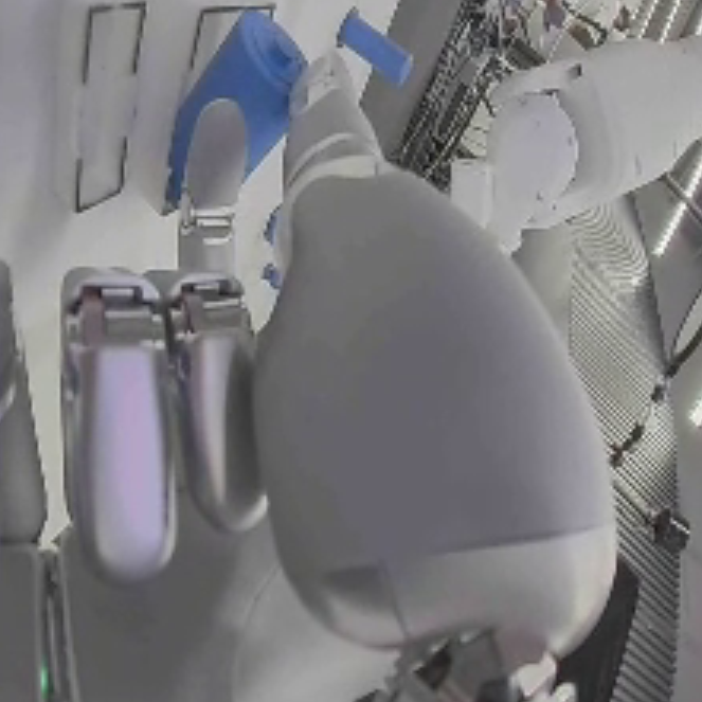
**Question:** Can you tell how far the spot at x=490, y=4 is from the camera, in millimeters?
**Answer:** 568 mm

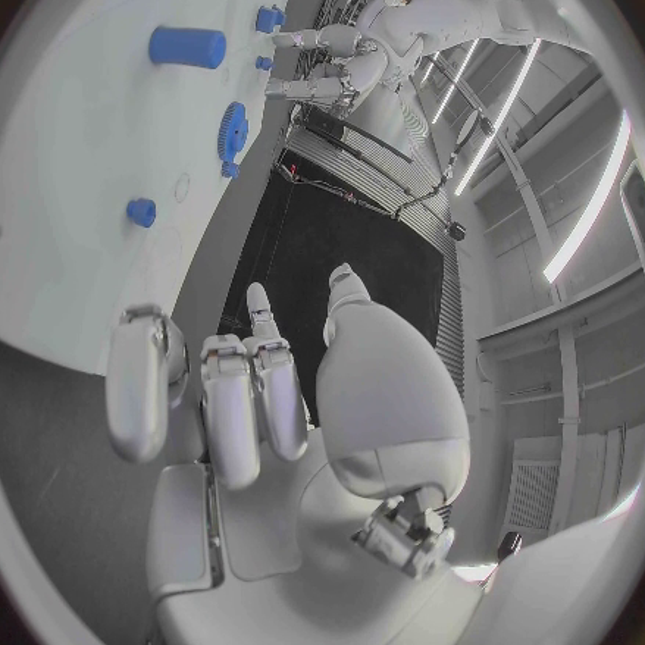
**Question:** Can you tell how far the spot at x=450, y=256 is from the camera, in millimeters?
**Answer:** 1728 mm

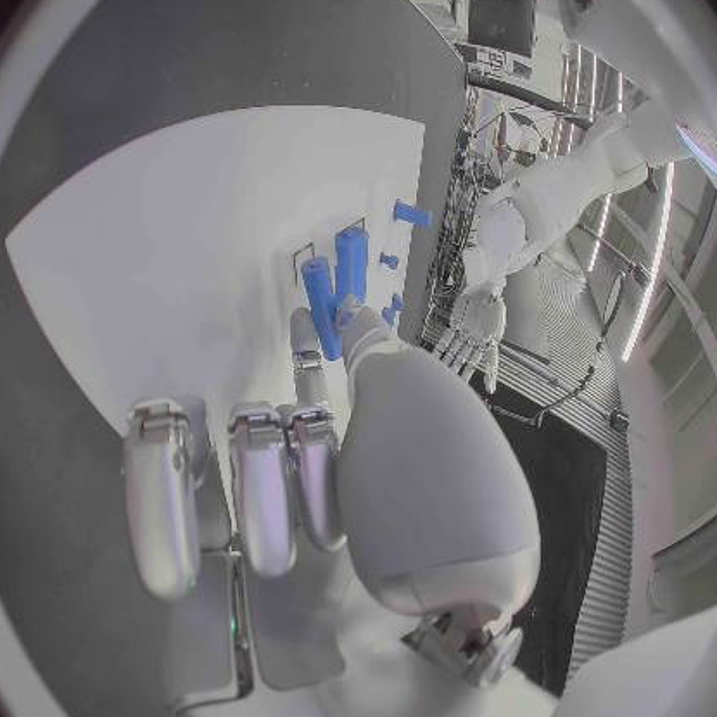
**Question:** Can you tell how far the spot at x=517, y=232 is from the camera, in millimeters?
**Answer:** 274 mm

